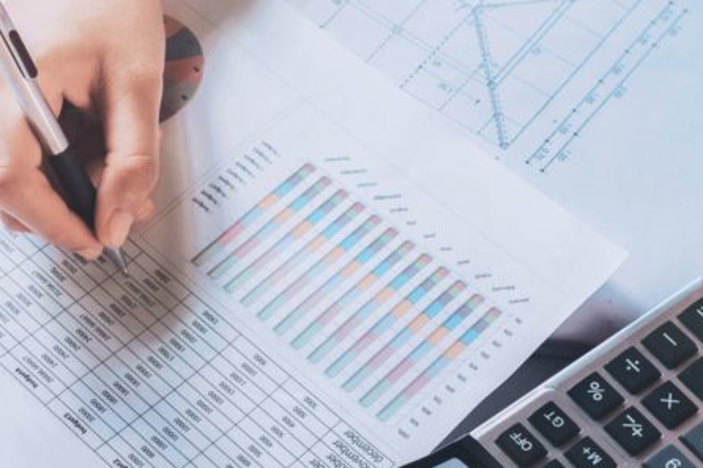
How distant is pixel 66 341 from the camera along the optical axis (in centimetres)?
56

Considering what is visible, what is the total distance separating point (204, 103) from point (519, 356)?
7.2 inches

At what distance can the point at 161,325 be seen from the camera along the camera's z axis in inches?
22.1

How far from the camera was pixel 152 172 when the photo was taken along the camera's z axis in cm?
57

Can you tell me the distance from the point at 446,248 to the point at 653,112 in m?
0.11

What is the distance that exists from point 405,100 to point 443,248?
0.25 feet

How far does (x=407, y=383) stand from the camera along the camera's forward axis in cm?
54

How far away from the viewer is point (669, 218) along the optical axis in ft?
1.88

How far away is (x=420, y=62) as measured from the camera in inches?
24.4

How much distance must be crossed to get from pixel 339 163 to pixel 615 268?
12cm

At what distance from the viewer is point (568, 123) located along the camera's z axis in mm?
600

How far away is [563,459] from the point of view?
500mm

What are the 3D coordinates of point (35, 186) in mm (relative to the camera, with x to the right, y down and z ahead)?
(-124, -19, 547)

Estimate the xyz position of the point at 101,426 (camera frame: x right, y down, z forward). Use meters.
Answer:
(-0.10, 0.07, 0.54)

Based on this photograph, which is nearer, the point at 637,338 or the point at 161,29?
the point at 637,338

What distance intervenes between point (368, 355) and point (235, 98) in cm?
14

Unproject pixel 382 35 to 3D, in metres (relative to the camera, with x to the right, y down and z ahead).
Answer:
(0.01, -0.09, 0.63)

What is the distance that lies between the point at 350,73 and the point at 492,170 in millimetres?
81

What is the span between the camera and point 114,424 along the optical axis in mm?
542
